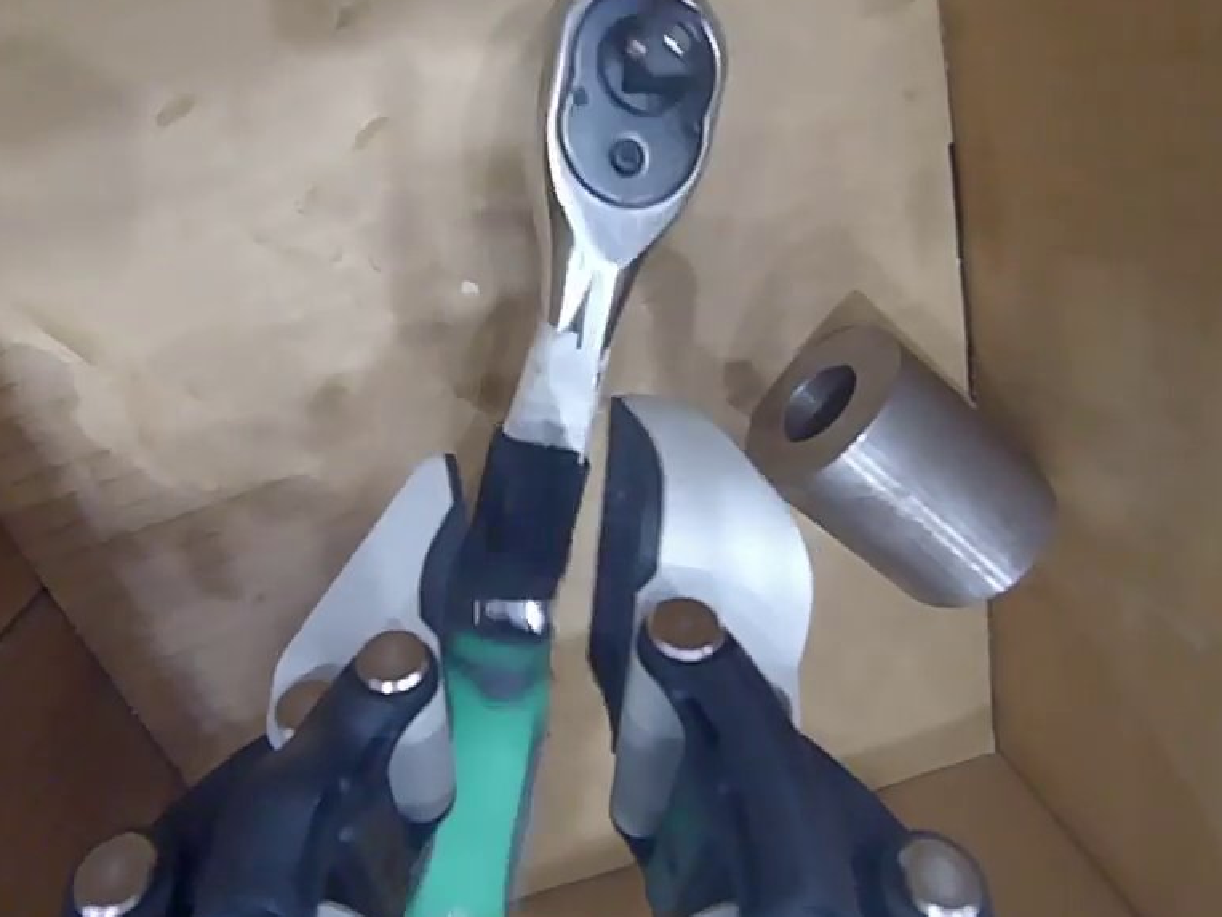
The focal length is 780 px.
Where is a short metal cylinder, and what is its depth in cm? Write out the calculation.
Pixel: (902, 479)
Endpoints: (787, 365), (1022, 575)
Apparent span = √((1022 − 787)² + (575 − 365)²) = 315 px
Physical span ≈ 6.5 cm
Distance = focal length × physical span / apparent span = 780 × 6.5 / 315 = 16.1 cm
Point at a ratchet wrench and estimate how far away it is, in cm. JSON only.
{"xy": [632, 108], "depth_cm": 12.3}
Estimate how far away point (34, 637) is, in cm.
17.8
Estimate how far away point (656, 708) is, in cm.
8.4
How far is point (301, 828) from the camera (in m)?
0.072
